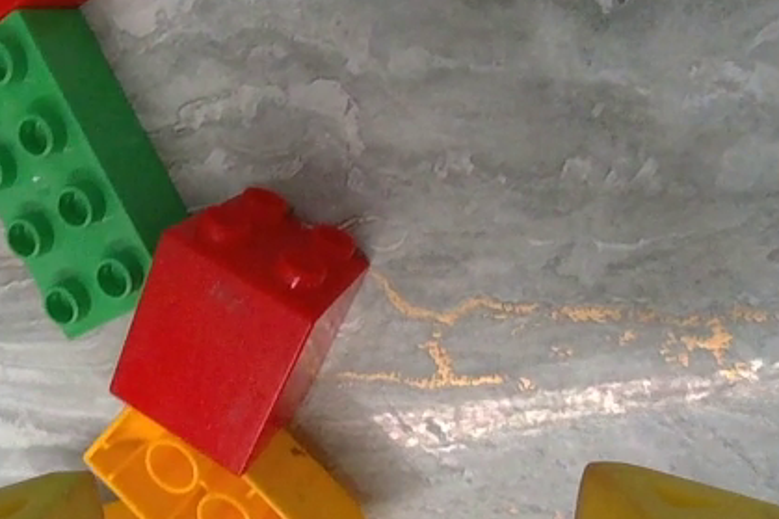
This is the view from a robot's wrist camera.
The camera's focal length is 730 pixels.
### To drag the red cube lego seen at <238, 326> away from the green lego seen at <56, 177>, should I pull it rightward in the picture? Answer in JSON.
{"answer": "yes"}

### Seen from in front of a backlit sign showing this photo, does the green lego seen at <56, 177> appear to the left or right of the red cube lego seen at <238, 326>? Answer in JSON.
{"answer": "left"}

